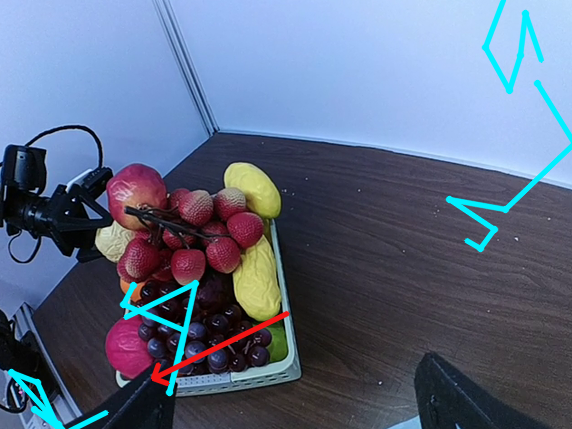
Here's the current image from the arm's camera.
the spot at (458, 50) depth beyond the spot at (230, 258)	4 inches
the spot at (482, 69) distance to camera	16 inches
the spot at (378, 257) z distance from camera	17 inches
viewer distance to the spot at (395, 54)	19 inches
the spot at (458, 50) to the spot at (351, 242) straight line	15 inches
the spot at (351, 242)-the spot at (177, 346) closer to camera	the spot at (177, 346)
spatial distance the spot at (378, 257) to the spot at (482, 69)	14 inches
